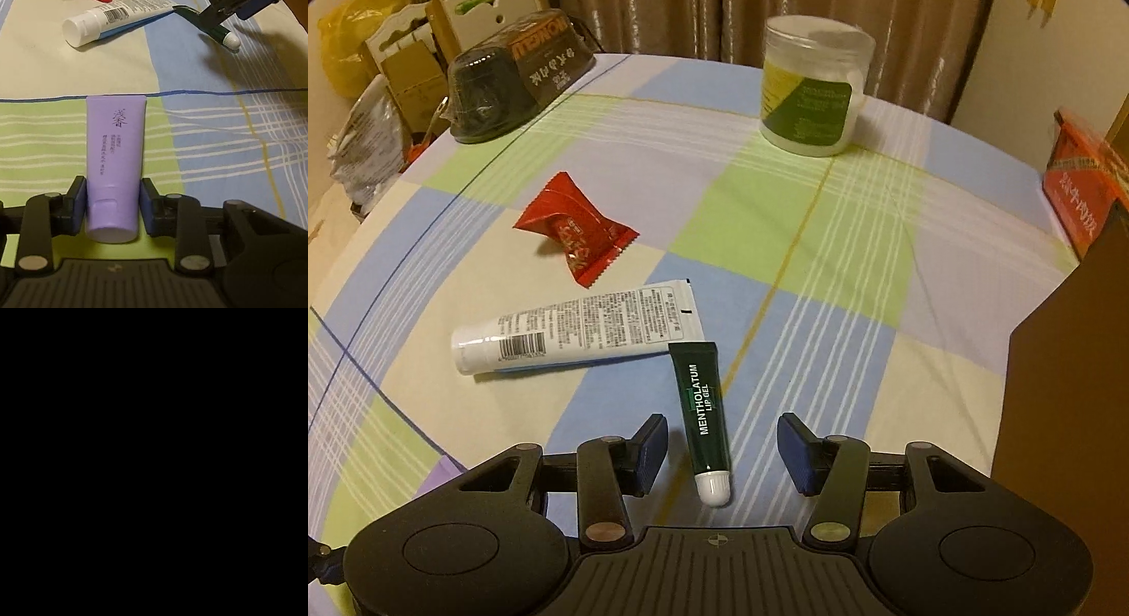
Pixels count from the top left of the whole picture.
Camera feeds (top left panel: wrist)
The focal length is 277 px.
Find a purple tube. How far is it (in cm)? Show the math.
Pixel: (115, 155)
Edges: (86, 169), (142, 169)
Apparent span = 142 - 86 = 56 px
Real span ≈ 3.0 cm
Distance from the camera = focal length * real span / apparent span = 277 * 3.0 / 56 = 14.8 cm
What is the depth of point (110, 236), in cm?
13.4
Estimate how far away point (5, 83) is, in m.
0.214
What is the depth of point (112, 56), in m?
0.236
